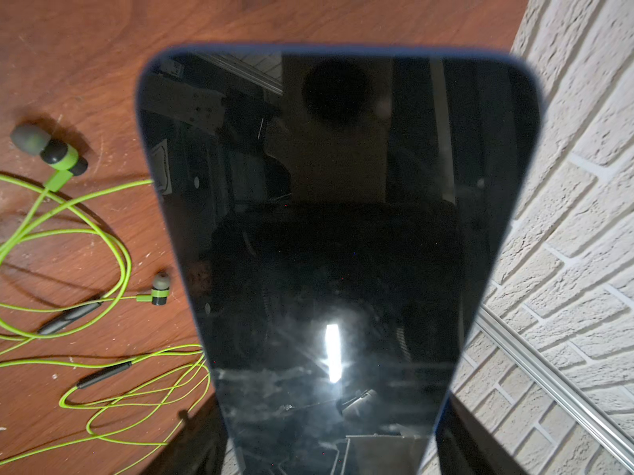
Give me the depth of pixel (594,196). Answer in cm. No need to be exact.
32
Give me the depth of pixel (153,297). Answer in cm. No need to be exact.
22
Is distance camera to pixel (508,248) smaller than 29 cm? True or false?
False.
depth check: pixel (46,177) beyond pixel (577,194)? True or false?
False.
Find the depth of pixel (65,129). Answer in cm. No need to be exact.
14
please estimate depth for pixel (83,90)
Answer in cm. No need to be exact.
13
